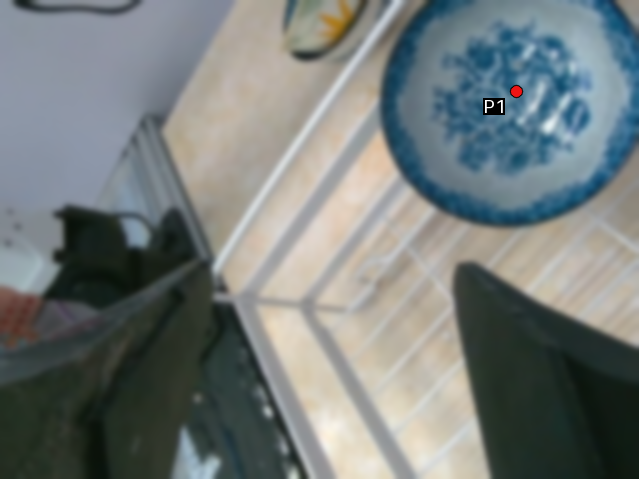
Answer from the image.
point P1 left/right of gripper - Right.
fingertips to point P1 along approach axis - 13.6 centimetres.
